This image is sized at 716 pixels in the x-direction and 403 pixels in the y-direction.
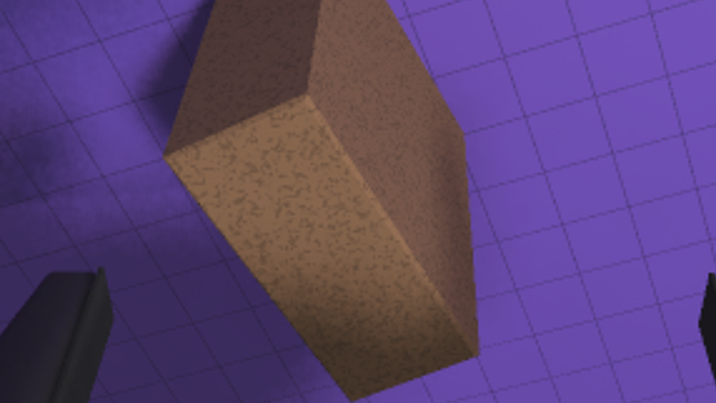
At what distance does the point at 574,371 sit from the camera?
12.64 inches

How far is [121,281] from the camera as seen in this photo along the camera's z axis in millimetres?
307

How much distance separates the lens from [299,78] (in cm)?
18.3

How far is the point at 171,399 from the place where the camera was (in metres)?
0.334

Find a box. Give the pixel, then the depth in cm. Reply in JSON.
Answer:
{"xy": [331, 163], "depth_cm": 18.5}

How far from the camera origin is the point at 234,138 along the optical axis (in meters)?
0.183

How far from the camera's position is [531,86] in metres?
0.264

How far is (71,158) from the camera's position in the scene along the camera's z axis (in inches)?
11.13
